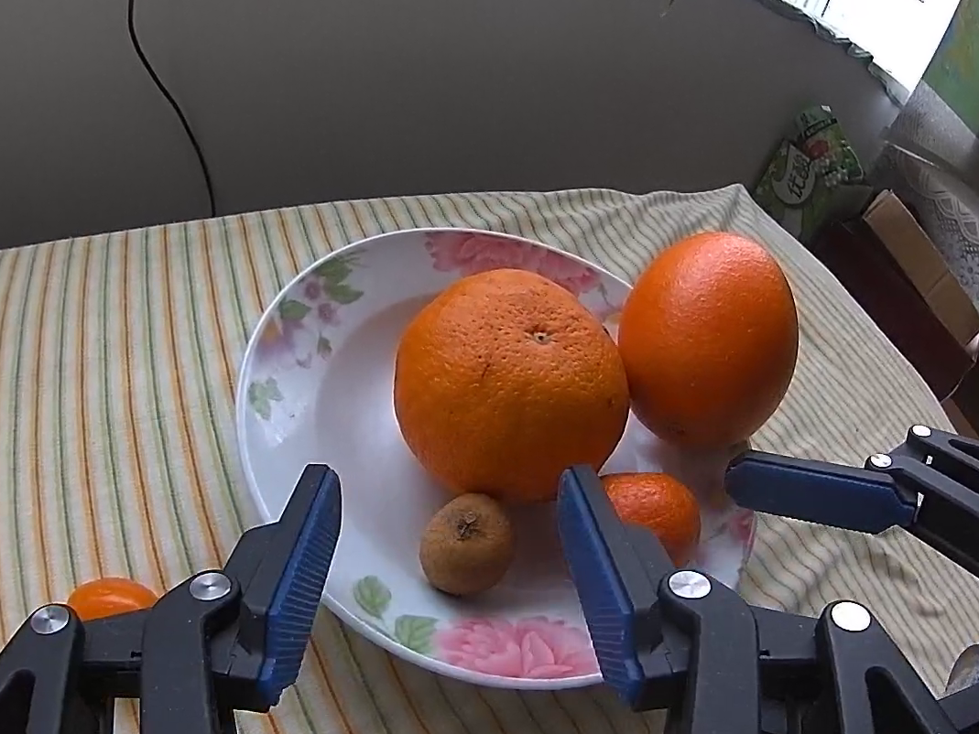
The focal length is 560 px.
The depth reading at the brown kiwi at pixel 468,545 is 138mm.
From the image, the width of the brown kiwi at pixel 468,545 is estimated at 26mm.
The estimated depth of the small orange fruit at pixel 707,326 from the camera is 155mm.
